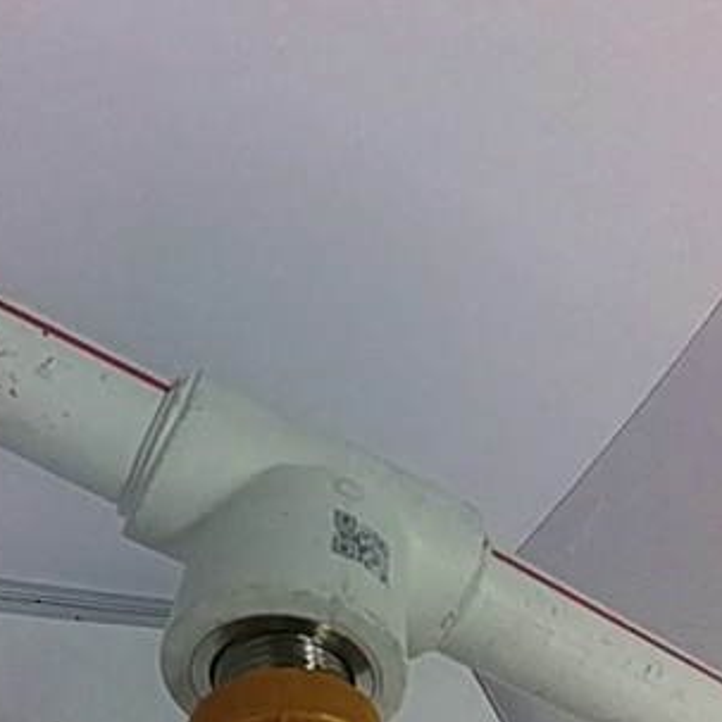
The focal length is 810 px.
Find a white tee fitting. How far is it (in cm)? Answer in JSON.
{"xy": [284, 518], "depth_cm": 12.6}
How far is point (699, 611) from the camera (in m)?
0.689
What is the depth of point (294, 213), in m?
0.510
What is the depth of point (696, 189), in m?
0.612
